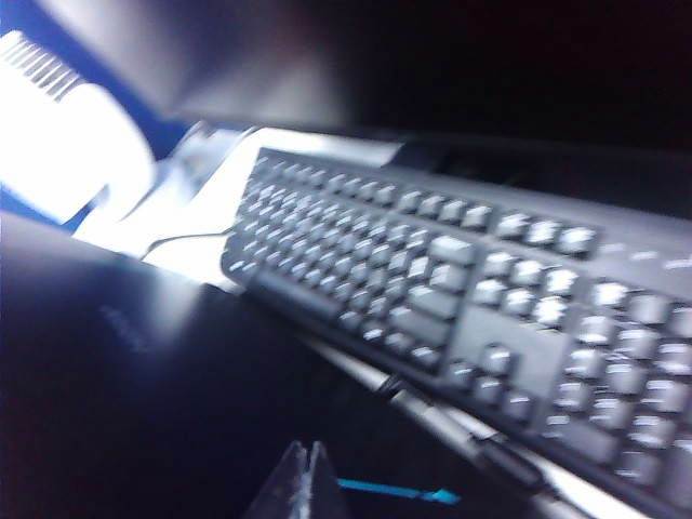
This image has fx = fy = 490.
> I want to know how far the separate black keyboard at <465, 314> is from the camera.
approx. 29.7 cm
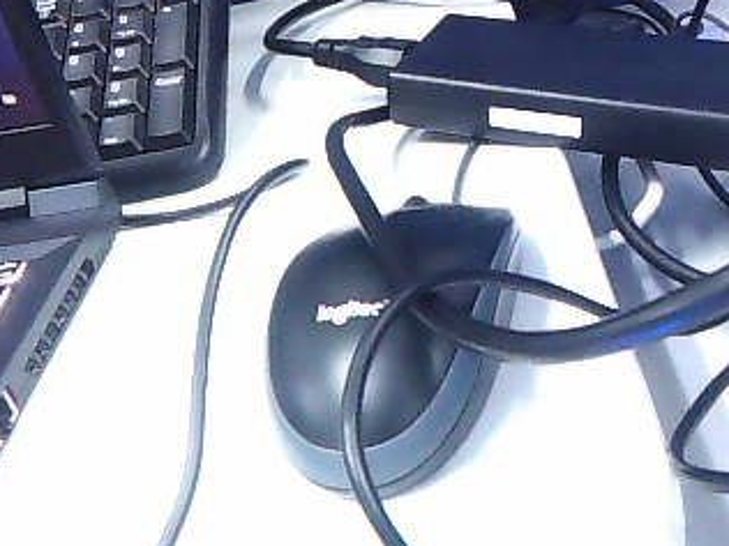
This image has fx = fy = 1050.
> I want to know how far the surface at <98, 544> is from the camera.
approx. 26.6 cm
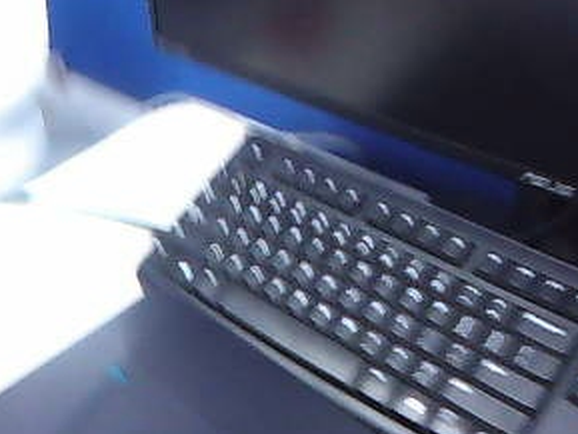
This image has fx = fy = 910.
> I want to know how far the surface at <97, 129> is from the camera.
approx. 90.2 cm
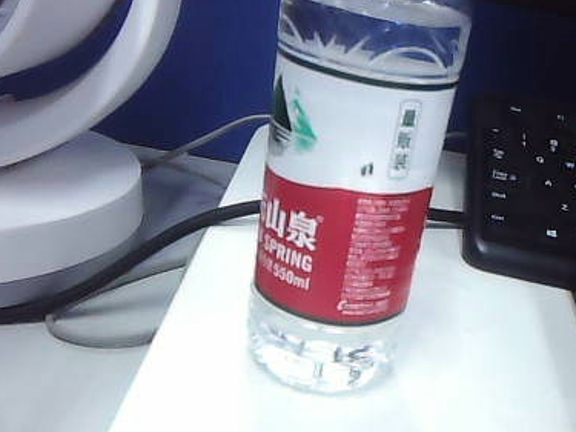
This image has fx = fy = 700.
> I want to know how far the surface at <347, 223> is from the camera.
approx. 23.7 cm
